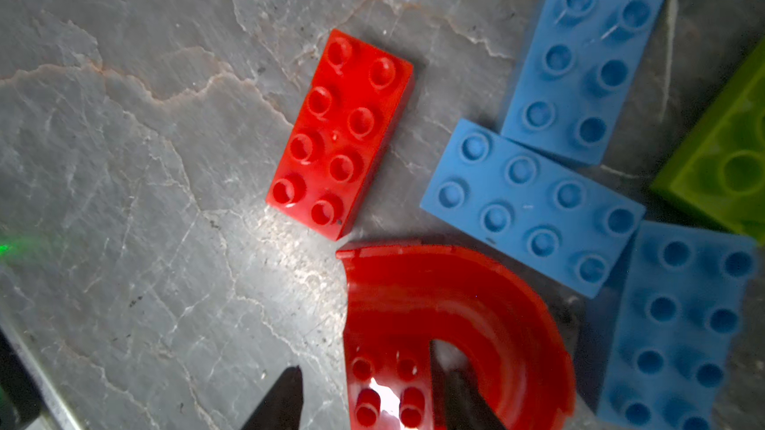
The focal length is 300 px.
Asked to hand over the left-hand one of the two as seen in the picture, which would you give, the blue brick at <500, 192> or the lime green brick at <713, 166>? The blue brick.
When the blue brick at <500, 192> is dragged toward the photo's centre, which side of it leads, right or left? Left.
